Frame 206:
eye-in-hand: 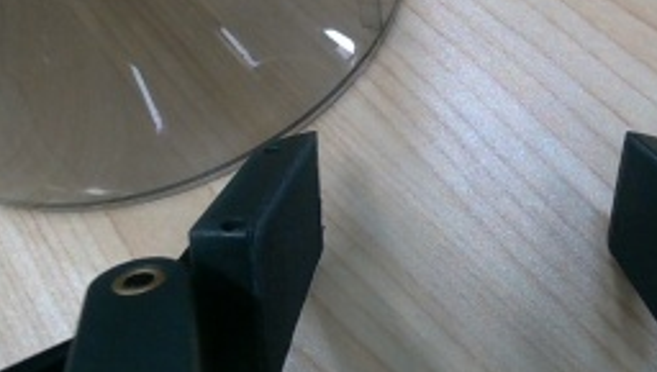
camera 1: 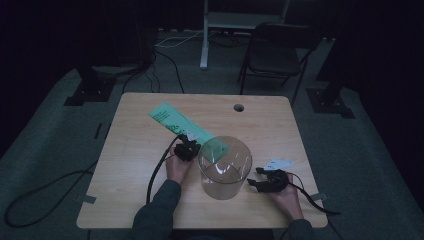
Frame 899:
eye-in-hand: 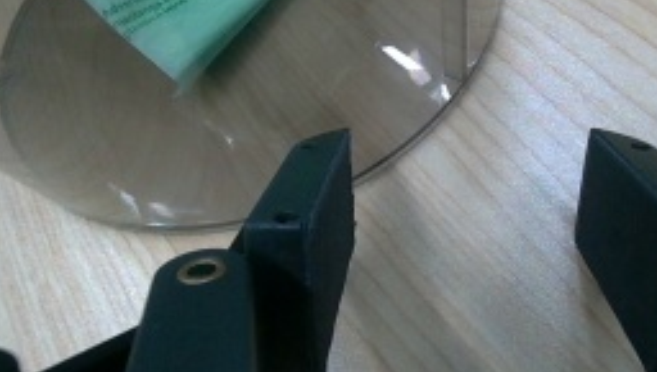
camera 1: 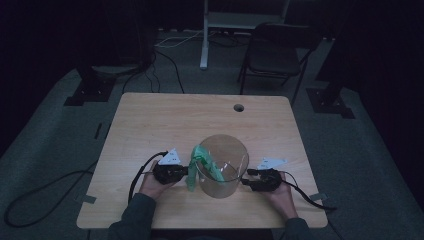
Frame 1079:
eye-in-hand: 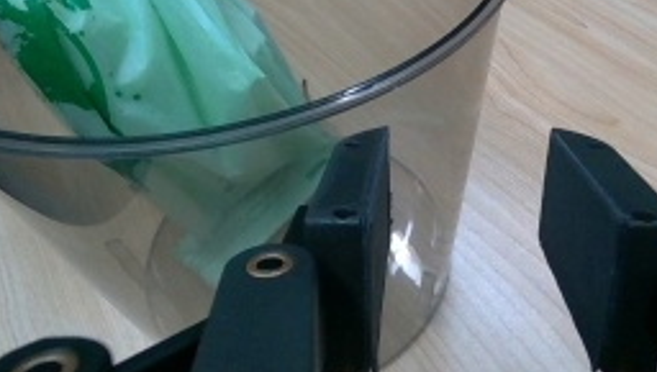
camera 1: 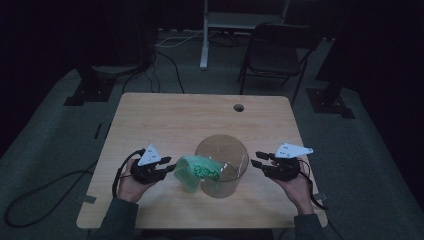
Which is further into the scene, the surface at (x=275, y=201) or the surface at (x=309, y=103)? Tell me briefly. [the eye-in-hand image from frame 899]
Looks like the surface at (x=309, y=103).
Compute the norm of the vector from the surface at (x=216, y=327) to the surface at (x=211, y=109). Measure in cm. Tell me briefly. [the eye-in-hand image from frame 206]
My estimate is 7.3 cm.
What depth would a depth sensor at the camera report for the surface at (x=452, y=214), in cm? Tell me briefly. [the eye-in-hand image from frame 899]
I'd say 11.4 cm.
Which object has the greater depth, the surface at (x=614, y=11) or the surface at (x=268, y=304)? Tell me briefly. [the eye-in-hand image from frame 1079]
The surface at (x=614, y=11) is the more distant one.
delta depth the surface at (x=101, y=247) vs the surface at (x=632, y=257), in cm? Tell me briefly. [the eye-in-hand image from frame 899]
by 6.0 cm
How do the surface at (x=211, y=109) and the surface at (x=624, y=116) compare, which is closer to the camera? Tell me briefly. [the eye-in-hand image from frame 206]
Looks like the surface at (x=624, y=116).
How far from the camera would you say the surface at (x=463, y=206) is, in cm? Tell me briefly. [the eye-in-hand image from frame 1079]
Around 27.4 cm.
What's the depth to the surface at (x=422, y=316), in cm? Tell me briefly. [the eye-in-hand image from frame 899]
Estimated at 10.6 cm.
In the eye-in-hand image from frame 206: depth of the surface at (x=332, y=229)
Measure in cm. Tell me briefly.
Its depth is about 11.6 cm.
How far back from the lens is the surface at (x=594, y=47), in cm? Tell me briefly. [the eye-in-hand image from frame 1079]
Maybe 34.0 cm.
